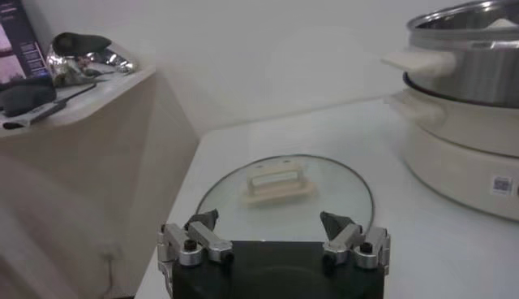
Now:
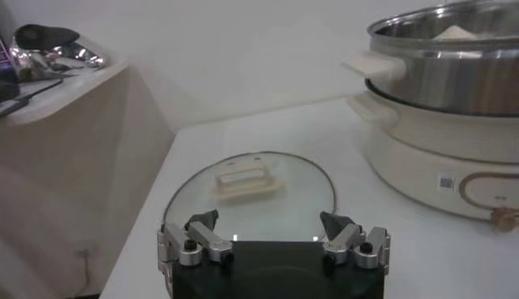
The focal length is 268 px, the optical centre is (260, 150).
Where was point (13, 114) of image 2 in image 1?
[52, 116]
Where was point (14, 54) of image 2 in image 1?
[51, 61]
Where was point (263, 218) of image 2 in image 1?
[297, 221]
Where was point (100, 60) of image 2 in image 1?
[130, 65]
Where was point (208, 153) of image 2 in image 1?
[235, 157]
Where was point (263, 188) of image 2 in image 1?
[296, 190]
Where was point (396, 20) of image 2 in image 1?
[437, 16]
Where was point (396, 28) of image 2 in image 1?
[436, 25]
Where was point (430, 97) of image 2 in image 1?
[484, 91]
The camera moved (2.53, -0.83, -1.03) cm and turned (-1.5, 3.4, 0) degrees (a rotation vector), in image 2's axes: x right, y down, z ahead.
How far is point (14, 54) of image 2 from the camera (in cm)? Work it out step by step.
In image 1: (51, 61)
Lens distortion: small
With the camera's turn undone = (51, 61) rotated by (1.5, -3.4, 0) degrees = (22, 48)
Parallax in x = 22 - 14 = 8 px, too small to triangulate
Depth ≈ 57.8 cm
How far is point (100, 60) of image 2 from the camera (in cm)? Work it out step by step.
In image 1: (130, 65)
Lens distortion: small
With the camera's turn undone = (130, 65) rotated by (1.5, -3.4, 0) degrees = (108, 54)
Parallax in x = 108 - 100 = 8 px, too small to triangulate
Depth ≈ 60.5 cm
